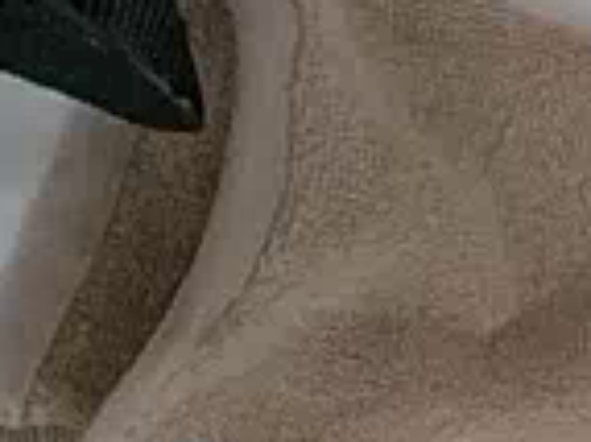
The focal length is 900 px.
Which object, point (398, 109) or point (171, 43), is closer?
point (171, 43)

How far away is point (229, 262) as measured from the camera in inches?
8.68

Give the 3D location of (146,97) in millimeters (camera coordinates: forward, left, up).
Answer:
(182, 26, 23)

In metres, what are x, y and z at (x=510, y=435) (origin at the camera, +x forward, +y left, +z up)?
(0.261, -0.064, -0.065)

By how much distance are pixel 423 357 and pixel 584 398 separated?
0.053m

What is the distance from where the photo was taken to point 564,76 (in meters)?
0.231

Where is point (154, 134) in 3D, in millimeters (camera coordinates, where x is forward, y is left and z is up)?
(238, 32, 21)

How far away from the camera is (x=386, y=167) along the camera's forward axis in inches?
8.80

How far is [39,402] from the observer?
0.242 m

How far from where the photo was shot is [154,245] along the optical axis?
0.796 feet

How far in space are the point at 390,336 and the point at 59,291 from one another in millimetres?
84

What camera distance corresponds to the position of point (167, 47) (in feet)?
0.592

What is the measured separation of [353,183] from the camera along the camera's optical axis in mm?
221

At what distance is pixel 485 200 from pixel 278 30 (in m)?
0.071

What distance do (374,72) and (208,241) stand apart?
56 mm

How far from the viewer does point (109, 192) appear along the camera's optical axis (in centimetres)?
24.1

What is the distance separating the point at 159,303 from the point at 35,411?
3.9 centimetres

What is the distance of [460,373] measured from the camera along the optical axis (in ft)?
0.834

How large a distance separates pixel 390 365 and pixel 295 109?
0.081m
